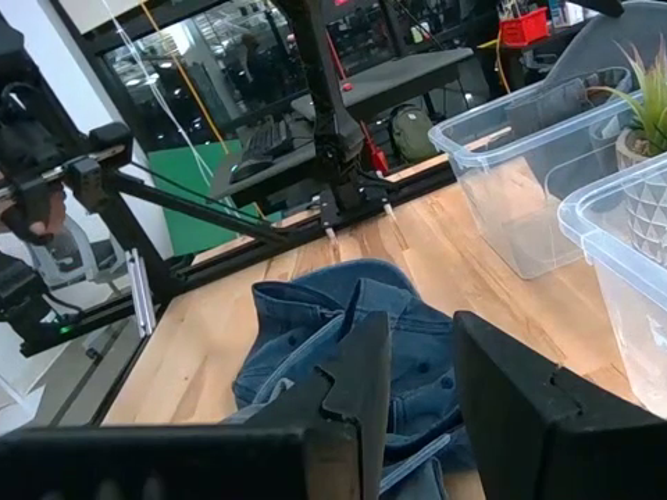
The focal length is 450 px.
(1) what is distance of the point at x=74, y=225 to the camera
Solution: About 279.9 cm from the camera.
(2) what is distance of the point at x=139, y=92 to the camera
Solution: About 371.6 cm from the camera.
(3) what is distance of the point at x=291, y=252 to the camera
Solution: About 80.8 cm from the camera.
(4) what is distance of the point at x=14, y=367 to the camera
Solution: About 292.4 cm from the camera.
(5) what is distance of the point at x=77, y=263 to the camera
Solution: About 274.7 cm from the camera.
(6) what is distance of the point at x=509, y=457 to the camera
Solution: About 6.9 cm from the camera.
